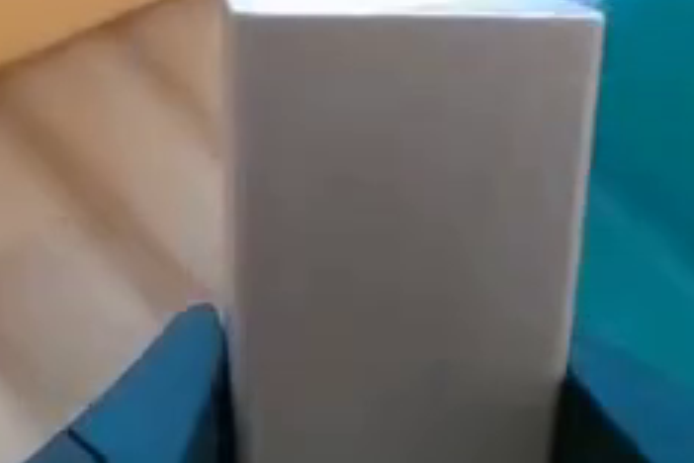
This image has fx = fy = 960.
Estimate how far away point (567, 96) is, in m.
0.08
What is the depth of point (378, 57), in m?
0.08
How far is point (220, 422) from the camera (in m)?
0.09
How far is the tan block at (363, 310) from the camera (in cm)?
8.4
